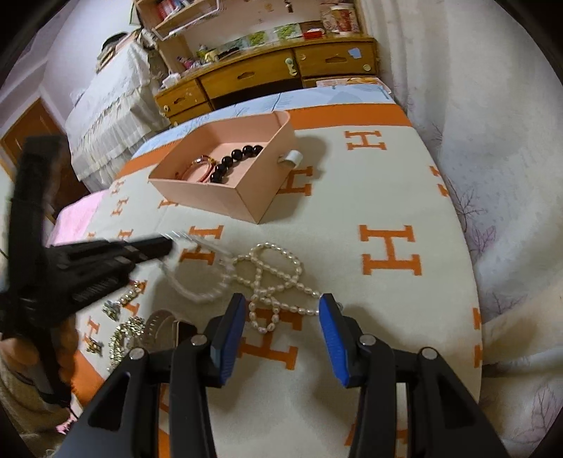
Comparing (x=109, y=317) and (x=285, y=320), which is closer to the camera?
(x=285, y=320)

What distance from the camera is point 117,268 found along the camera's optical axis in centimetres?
10.6

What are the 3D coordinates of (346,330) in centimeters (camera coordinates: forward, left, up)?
(8.3, -2.7, -3.7)

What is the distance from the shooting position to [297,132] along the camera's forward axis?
0.268 m

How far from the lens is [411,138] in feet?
0.680

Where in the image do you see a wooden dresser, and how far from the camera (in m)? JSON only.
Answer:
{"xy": [267, 74], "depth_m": 0.756}

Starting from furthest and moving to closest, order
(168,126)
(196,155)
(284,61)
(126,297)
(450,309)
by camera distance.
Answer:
(168,126) > (284,61) > (196,155) > (126,297) > (450,309)

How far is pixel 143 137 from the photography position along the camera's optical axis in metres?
1.030

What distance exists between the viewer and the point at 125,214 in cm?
30.2

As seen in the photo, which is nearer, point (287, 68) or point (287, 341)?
point (287, 341)

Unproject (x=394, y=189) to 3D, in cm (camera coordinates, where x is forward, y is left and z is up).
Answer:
(17.7, -10.4, 4.9)

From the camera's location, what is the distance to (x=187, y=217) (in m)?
0.237

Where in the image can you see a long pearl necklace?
[274,278]

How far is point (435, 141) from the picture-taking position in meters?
0.379

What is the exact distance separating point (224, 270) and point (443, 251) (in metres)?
0.184

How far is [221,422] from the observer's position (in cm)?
11.3

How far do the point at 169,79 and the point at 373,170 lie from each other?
133.7 cm

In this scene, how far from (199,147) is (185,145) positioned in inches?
1.00

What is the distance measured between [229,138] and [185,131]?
0.222 m

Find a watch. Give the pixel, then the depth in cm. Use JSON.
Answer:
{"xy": [165, 328], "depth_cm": 16.1}
